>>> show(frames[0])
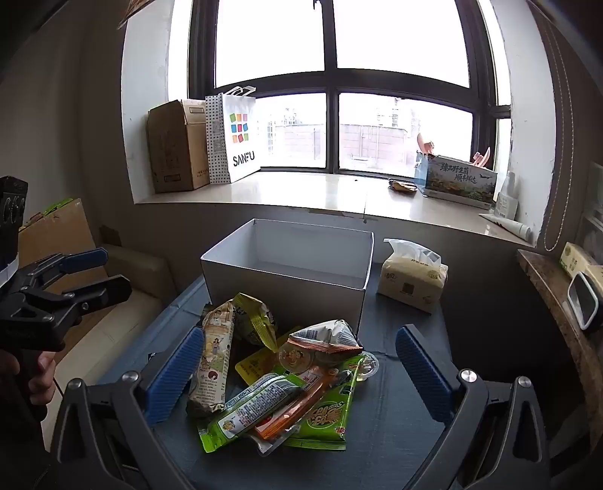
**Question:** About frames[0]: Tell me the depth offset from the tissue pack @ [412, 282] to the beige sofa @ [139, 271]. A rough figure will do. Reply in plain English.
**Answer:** 44 cm.

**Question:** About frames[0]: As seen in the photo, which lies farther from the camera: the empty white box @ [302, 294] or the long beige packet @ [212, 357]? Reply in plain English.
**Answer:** The empty white box.

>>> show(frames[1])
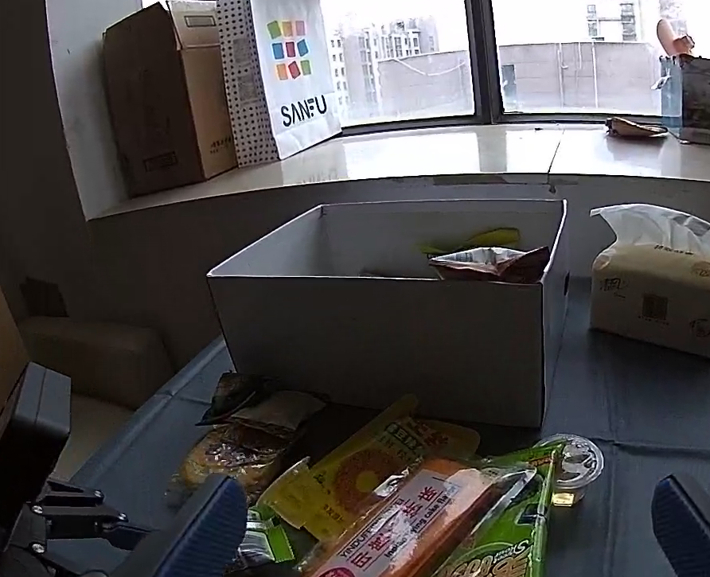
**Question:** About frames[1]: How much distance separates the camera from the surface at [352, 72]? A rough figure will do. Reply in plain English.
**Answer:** Roughly 119 cm from the viewpoint.

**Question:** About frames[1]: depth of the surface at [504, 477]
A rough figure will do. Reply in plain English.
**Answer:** Its depth is about 24 cm.

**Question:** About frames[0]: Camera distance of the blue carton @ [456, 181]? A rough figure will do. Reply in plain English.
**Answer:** Roughly 66 cm from the viewpoint.

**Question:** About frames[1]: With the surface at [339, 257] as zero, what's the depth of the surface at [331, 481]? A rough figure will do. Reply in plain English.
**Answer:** Looks like -28 cm.

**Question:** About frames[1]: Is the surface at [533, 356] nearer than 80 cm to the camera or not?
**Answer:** yes

